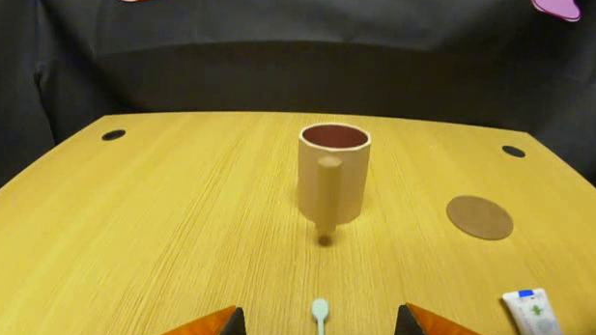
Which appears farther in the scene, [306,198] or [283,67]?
[283,67]

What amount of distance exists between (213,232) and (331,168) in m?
0.145

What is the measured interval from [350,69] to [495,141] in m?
0.328

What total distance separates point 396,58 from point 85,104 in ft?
2.340

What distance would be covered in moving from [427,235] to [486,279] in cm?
8.4

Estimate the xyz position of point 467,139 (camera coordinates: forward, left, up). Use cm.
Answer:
(52.0, -31.7, 6.6)

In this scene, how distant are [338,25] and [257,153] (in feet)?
1.012

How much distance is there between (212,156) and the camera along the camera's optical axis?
446 millimetres

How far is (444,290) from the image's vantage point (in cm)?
22.9

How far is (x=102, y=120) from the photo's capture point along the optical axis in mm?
608

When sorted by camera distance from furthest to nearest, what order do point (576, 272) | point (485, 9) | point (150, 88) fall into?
point (150, 88)
point (485, 9)
point (576, 272)

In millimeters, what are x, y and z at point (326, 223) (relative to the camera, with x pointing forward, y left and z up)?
(276, -26, -58)

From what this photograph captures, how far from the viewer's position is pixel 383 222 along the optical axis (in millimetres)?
316

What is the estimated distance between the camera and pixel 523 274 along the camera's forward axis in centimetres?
23.2

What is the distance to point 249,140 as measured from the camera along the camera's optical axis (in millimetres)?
497

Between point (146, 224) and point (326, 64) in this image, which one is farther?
point (326, 64)

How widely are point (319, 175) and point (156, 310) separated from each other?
0.188 metres

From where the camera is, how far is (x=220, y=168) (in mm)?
415

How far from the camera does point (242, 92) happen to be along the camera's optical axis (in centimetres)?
59.4

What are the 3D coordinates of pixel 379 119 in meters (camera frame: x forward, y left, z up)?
(0.593, -0.159, 0.111)

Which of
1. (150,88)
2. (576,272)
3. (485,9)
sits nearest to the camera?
(576,272)

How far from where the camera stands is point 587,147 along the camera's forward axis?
1.765 ft

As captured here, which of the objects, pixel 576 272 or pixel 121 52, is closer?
pixel 576 272
